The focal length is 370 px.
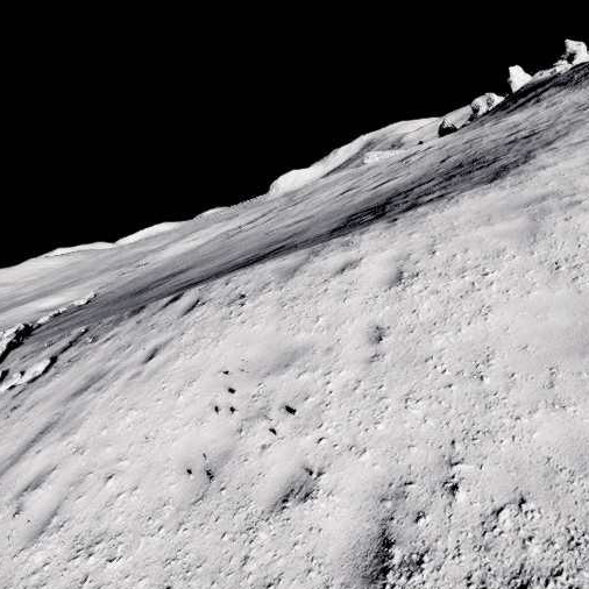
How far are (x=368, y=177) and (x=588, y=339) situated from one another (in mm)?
19944

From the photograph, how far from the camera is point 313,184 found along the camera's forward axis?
29.2 m

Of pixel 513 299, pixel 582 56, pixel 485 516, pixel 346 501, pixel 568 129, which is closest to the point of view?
pixel 485 516

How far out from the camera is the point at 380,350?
192 inches

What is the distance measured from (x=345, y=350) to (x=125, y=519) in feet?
10.8

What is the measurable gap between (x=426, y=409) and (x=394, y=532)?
51.9 inches

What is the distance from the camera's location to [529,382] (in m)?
3.60

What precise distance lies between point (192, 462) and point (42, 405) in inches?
182

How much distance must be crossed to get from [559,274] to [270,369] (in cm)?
412

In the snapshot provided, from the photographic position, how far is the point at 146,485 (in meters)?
4.38

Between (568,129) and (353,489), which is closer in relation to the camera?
(353,489)

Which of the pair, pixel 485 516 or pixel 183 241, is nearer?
pixel 485 516

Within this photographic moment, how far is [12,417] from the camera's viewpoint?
24.8 feet

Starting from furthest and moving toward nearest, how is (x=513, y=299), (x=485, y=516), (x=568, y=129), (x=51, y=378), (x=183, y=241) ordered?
1. (x=183, y=241)
2. (x=568, y=129)
3. (x=51, y=378)
4. (x=513, y=299)
5. (x=485, y=516)

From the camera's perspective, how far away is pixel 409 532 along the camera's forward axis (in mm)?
2853

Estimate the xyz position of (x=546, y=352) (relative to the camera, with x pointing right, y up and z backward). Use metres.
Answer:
(2.71, -0.62, -3.83)

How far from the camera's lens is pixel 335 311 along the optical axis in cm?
592

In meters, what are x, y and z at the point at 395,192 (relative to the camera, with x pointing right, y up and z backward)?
(3.81, 3.76, -14.13)

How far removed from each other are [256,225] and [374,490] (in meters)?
20.8

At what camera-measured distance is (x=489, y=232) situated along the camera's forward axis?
6351 millimetres

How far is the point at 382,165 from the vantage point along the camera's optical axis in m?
23.9

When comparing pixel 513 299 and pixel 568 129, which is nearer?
pixel 513 299

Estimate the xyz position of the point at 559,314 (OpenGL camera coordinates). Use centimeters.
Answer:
(311, -25, -421)
